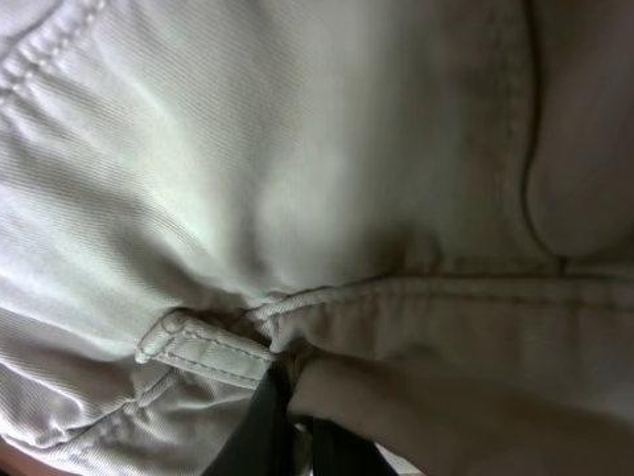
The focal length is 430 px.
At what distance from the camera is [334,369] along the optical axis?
0.091 meters

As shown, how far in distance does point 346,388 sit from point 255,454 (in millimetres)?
30

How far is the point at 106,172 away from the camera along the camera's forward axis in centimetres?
9.8

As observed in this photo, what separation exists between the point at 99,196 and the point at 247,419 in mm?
65

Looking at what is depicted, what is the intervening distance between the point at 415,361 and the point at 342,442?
38mm

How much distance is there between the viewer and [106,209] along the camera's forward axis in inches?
3.97

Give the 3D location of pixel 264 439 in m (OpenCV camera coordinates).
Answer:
(-0.008, 0.029, 0.062)

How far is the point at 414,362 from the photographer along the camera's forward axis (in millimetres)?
95

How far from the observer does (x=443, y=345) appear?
0.307 ft

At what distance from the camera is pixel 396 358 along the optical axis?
0.096 meters

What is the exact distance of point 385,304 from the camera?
0.094m

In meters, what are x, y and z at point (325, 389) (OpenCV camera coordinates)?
(0.002, 0.029, 0.082)

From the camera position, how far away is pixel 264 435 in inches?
2.50

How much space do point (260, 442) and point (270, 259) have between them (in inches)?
1.78

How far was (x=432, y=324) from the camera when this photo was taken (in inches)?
3.65

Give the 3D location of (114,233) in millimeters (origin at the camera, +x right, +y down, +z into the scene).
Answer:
(-49, -1, 102)
